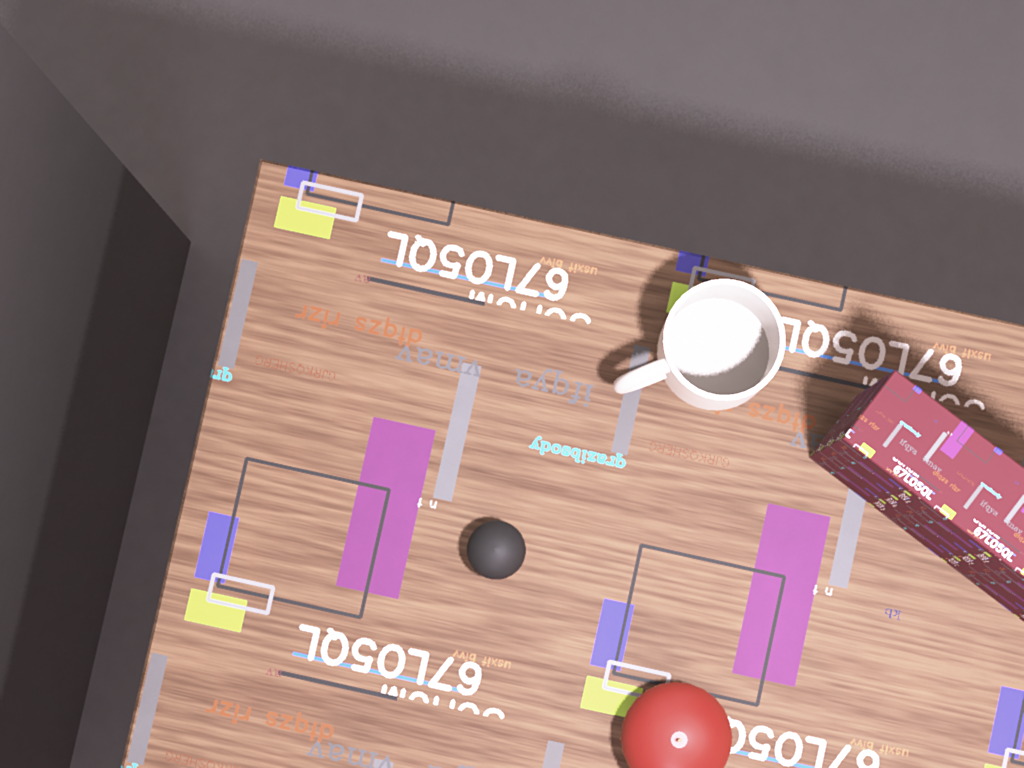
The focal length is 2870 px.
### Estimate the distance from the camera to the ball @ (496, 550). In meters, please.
1.90 m

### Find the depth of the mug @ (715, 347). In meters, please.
1.95 m

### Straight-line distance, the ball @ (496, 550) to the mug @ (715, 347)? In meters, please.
0.21 m

